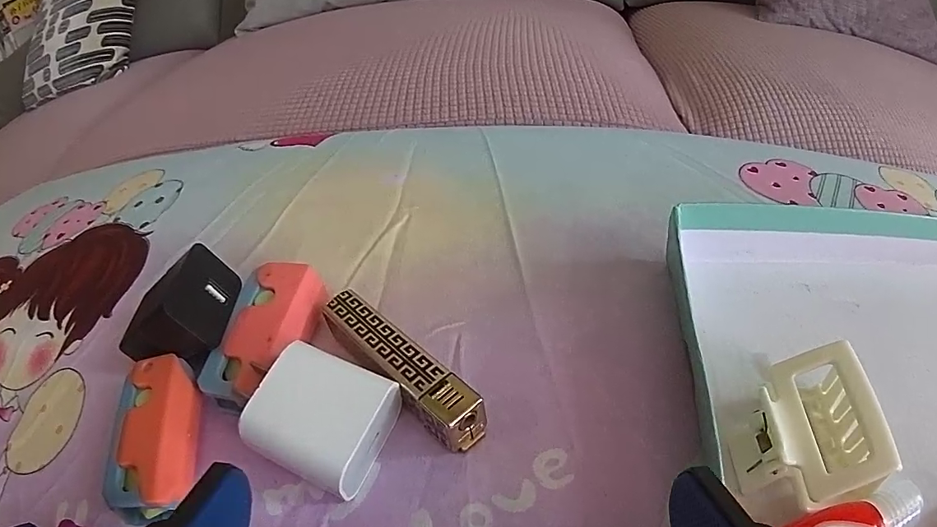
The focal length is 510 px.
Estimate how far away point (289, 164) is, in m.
0.32
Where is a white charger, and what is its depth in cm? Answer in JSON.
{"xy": [321, 416], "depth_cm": 15.6}
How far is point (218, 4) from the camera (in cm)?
82.8
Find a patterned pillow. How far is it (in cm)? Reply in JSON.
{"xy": [87, 11], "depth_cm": 69.2}
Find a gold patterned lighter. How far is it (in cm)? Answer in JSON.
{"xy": [453, 413], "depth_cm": 15.8}
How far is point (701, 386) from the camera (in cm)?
15.0
